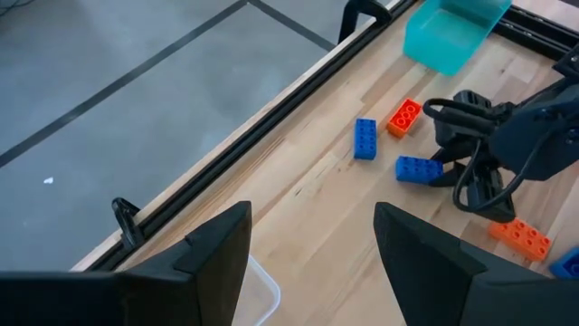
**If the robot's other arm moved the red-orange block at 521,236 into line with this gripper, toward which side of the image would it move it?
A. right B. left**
B

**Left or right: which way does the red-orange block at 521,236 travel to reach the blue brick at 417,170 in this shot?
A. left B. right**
A

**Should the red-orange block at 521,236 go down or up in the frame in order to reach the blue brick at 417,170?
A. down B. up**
B

